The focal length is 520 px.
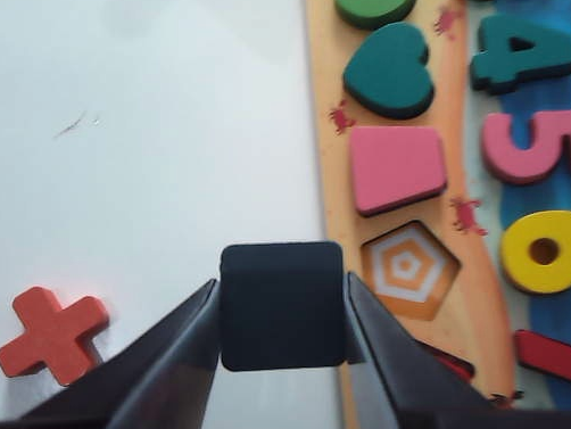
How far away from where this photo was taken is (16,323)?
20.0 cm

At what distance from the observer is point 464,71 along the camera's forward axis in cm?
21.0

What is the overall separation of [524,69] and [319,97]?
0.084 metres

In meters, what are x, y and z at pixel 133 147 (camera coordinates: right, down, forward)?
(-0.063, -0.028, 0.219)

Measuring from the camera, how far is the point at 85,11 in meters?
0.230

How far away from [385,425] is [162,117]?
7.14 inches

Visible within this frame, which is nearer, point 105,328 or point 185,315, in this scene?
point 185,315

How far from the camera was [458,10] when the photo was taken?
214mm

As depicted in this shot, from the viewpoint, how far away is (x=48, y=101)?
219mm

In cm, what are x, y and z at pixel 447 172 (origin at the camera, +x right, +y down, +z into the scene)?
(6.5, -1.7, 20.4)

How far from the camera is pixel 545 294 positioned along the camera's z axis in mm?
188

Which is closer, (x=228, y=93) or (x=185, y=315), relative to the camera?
(x=185, y=315)

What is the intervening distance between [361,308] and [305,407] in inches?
5.00

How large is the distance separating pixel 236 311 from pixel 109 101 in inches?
5.82

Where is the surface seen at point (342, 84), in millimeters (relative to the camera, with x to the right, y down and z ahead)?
(24, -55, 218)

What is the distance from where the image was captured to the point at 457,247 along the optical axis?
20.0cm

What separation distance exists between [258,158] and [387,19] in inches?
3.16

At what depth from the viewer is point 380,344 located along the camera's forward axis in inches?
3.10

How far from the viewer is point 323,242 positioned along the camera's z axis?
10.9 centimetres

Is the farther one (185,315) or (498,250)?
(498,250)

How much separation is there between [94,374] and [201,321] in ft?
0.080
